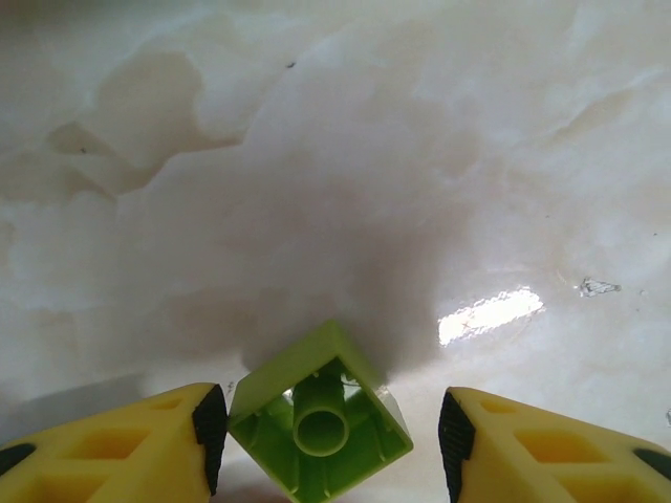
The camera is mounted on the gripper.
Q: For this image, determine the depth of the counter at (491, 314). (Unit: m) Roughly is fine.
A: approximately 0.12 metres
Q: distance from camera to the surface at (105, 254)? (Unit: m) Roughly is fine.
A: approximately 0.11 metres
Q: How far is it from the surface at (242, 389) over to the counter at (491, 314)? (Unit: m) Roughly is fine.
A: approximately 0.07 metres
Q: Taking depth into account, what's the distance between the surface at (48, 90) and the surface at (218, 433)? (Unit: m) Roughly is fine.
A: approximately 0.09 metres
Q: Quick one: depth of the surface at (218, 433)? (Unit: m) Roughly is fine.
A: approximately 0.09 metres
